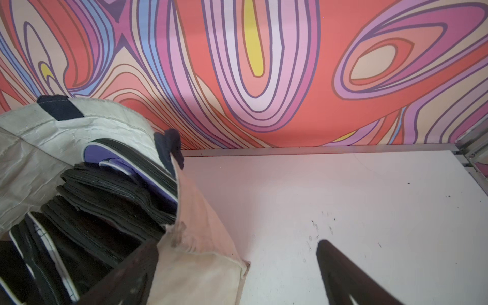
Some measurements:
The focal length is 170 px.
range to the navy strap @ (56, 105) from gripper tips: 0.276 meters.
